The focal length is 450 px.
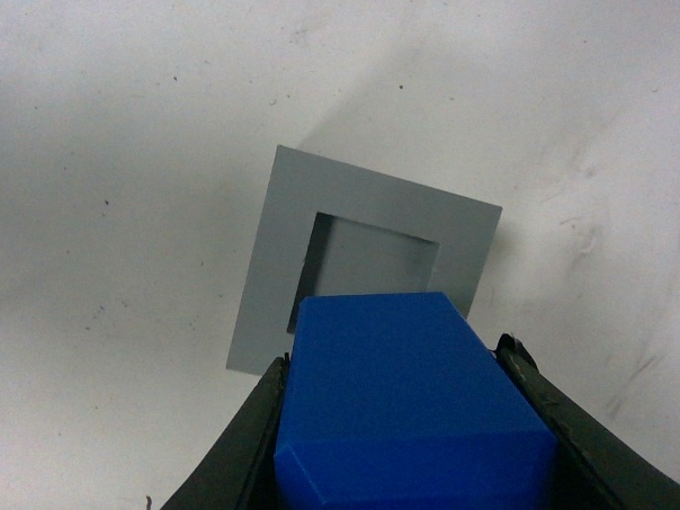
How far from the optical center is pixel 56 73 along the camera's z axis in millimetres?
227

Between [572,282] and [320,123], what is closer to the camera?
[320,123]

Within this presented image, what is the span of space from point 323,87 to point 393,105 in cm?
3.9

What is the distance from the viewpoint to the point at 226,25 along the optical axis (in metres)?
0.229

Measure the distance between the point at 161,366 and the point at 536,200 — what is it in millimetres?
234

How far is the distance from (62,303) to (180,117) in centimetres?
12.1

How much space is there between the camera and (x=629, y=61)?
24.9 cm

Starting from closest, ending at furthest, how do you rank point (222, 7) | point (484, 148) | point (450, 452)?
point (450, 452), point (222, 7), point (484, 148)

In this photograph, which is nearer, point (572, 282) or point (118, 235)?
point (118, 235)

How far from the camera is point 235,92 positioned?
9.22 inches

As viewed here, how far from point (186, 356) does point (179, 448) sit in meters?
0.058

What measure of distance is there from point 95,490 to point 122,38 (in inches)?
10.04

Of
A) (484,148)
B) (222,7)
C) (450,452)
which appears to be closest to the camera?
(450,452)

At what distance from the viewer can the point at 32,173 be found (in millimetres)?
233

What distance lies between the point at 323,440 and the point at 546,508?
0.039m

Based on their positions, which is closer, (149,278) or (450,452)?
(450,452)

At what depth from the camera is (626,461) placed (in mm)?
65

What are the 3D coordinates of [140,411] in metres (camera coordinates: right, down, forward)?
(-0.116, 0.091, 0.256)

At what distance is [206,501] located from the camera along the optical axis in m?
0.060

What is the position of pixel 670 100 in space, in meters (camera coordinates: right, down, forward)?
(0.188, -0.088, 0.254)

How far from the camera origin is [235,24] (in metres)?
0.229

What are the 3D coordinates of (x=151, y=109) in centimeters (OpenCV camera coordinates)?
(-9.8, -7.5, 23.2)

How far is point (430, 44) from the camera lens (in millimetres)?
240
